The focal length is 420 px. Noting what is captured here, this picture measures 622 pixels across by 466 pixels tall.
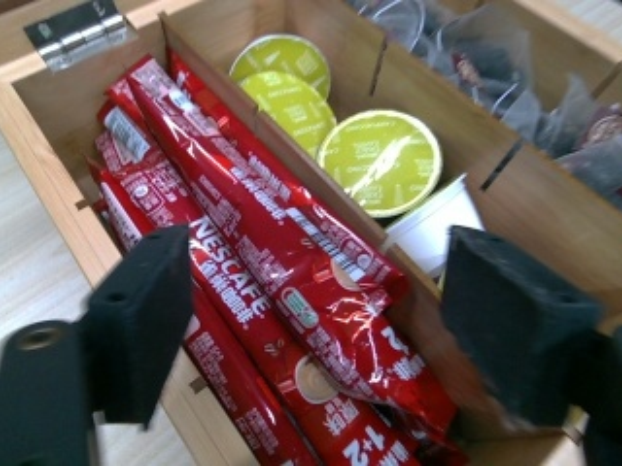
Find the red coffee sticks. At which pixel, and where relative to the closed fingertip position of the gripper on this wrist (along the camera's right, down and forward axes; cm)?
[261,253], offset (-1.8, -0.1, 1.6)

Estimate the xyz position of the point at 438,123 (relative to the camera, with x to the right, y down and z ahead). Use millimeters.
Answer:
(55, -47, 186)

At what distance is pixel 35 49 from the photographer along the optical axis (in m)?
0.166

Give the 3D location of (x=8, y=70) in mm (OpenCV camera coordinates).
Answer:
(-121, -65, 160)

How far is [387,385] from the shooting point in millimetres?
118

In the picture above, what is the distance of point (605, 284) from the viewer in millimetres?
164

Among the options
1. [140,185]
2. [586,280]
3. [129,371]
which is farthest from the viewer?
[586,280]

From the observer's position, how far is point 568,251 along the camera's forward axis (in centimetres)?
16.9

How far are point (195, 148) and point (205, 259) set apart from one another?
42 millimetres

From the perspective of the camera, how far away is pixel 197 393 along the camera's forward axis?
0.358 ft

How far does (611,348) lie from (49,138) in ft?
0.684

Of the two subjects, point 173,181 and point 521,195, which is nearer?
point 173,181

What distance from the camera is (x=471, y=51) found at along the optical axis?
0.210m

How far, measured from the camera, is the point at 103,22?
17.6cm

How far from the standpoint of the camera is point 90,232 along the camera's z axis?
5.05 inches

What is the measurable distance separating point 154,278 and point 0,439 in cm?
3.3

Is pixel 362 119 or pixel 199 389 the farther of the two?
pixel 362 119

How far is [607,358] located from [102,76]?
200 mm
